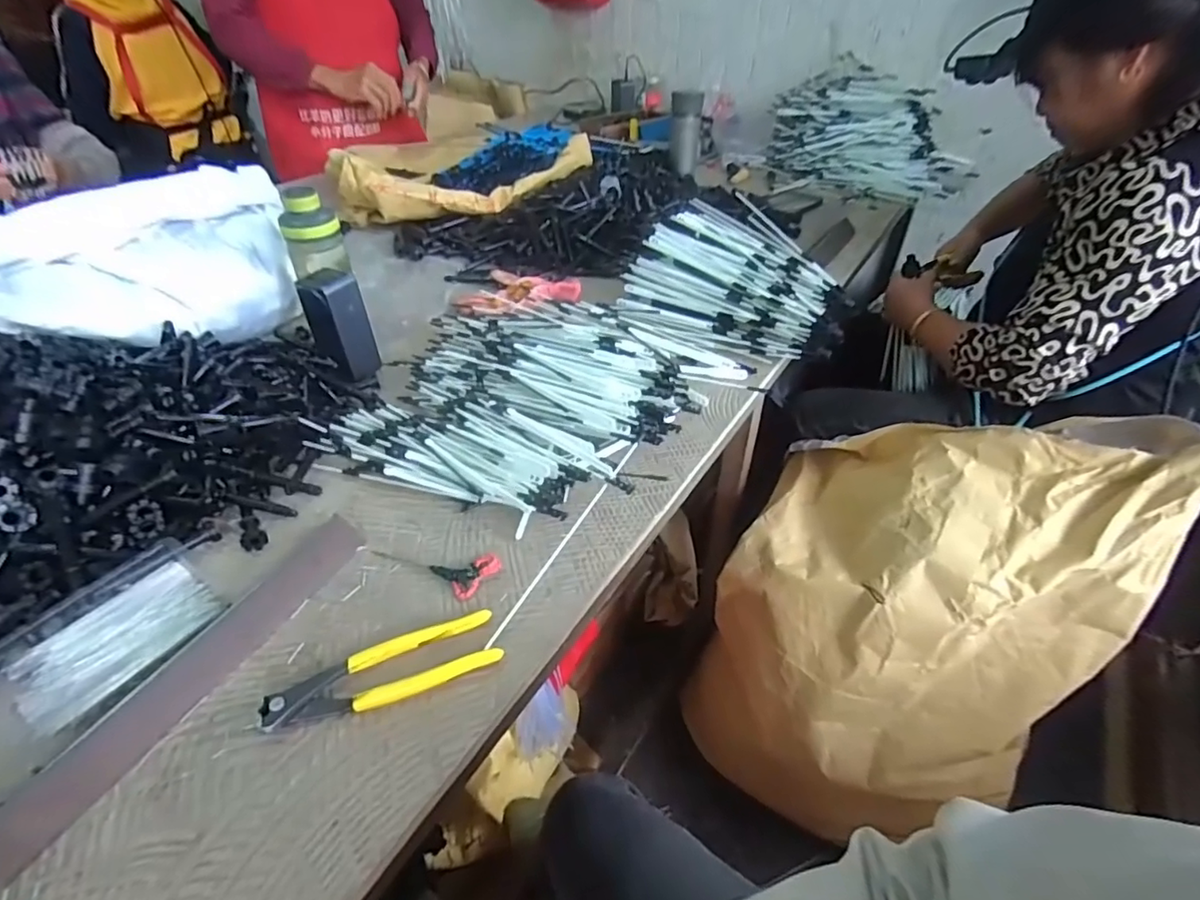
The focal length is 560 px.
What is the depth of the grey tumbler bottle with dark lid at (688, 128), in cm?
136.8
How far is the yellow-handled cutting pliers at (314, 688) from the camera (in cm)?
40.7
